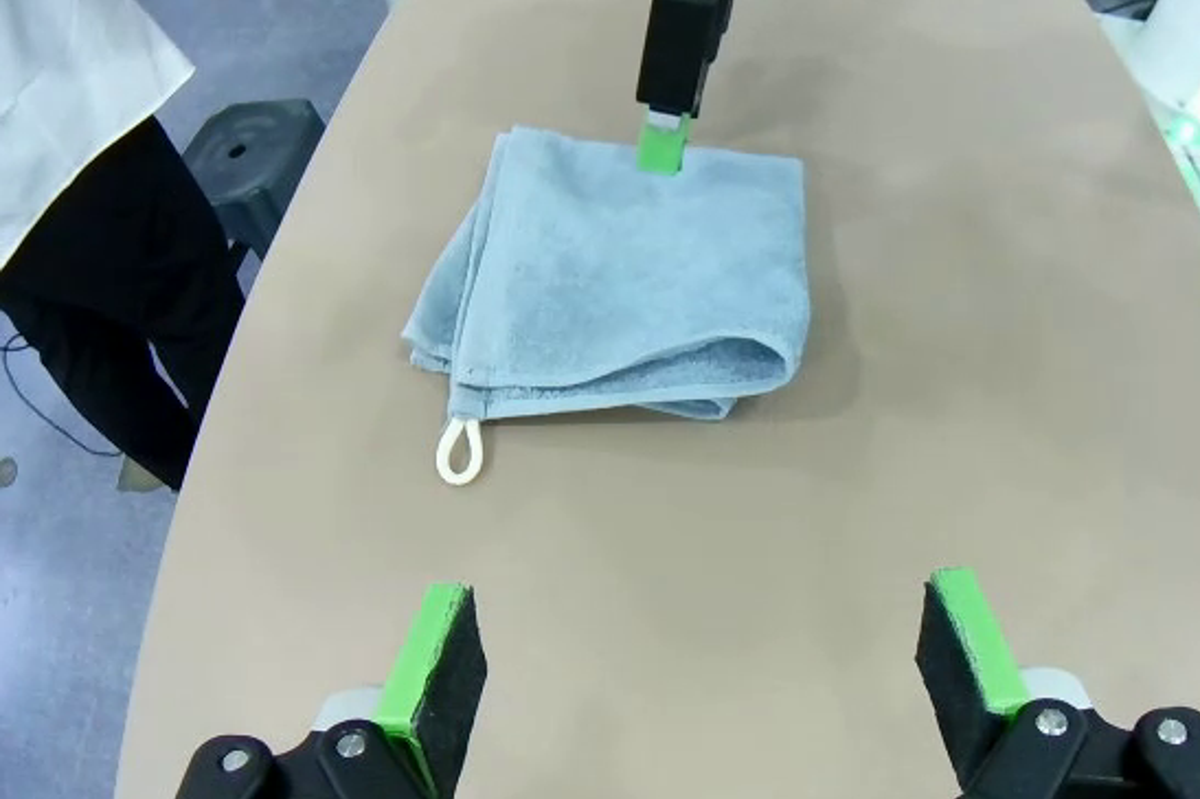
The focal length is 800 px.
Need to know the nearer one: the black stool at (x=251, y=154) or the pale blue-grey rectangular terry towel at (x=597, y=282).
That's the pale blue-grey rectangular terry towel.
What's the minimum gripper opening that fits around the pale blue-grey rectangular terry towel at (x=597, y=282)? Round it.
roughly 20 centimeters
